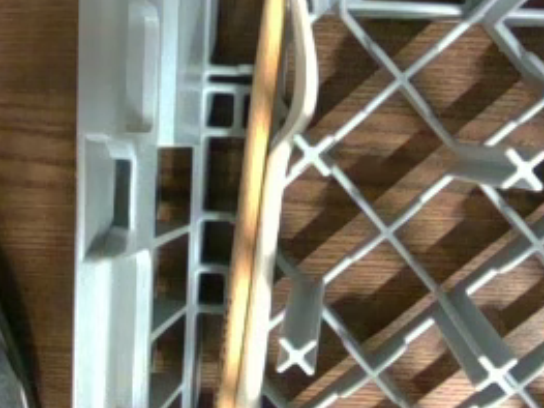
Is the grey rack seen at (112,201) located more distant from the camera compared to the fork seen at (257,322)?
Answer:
no
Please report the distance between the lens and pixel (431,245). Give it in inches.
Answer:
~10.4in
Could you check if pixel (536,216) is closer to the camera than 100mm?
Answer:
no
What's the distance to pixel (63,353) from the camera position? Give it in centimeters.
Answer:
~28.5cm
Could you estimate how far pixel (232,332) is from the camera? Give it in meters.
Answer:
~0.238m
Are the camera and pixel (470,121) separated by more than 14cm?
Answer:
yes
